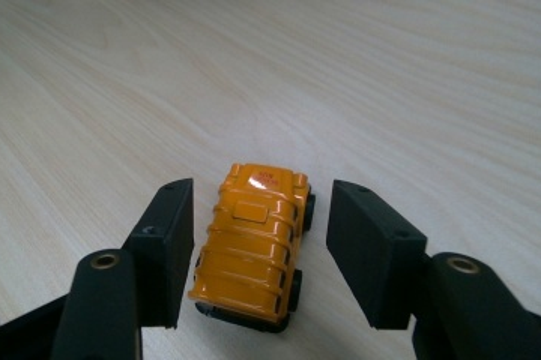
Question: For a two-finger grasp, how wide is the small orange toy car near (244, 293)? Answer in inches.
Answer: ~1.1 inches

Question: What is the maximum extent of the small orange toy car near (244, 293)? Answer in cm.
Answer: ~6.2 centimeters

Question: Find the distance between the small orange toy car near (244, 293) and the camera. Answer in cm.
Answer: ~11.5 centimeters

